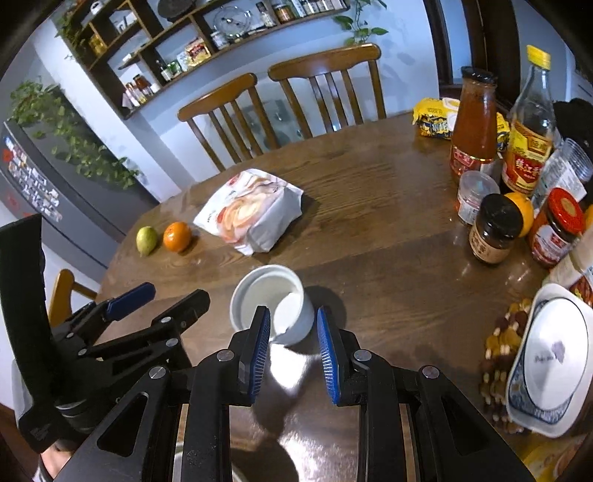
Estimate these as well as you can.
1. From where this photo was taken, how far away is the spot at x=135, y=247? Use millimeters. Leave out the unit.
540
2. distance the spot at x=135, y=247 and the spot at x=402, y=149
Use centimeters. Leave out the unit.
70.6
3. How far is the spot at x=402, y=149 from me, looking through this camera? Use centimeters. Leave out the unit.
36.0
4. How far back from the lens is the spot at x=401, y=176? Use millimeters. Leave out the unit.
328
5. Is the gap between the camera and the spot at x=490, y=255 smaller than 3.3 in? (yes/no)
no
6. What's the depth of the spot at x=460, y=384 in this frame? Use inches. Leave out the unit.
6.3
